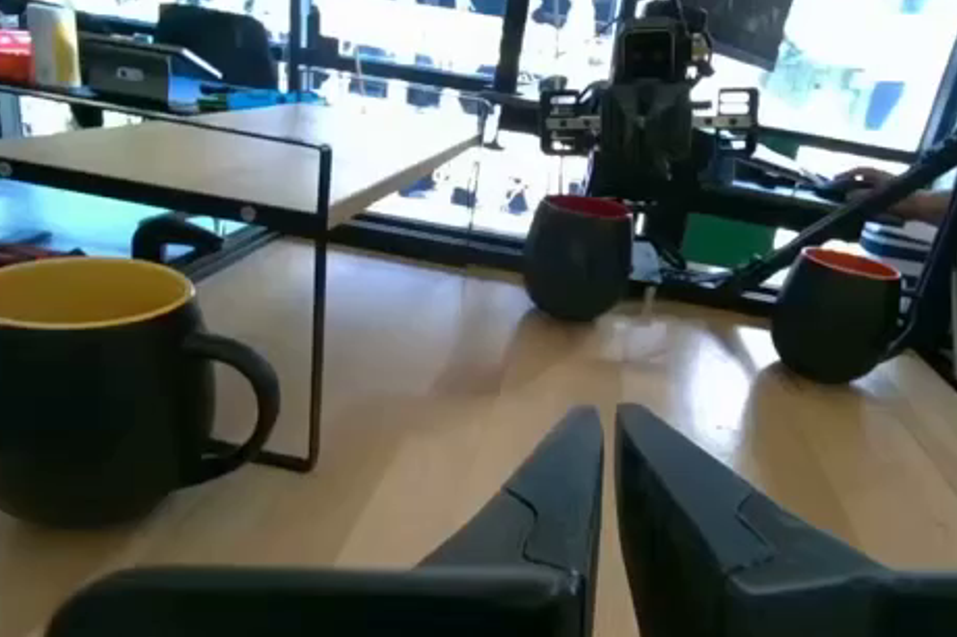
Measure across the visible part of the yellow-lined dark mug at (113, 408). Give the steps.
True size ≈ 12.6 cm
Edges: (113, 260), (113, 521)
Apparent size = 521 − 260 = 261 px
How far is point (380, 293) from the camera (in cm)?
63.5
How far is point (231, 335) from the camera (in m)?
0.508
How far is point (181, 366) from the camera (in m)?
0.297
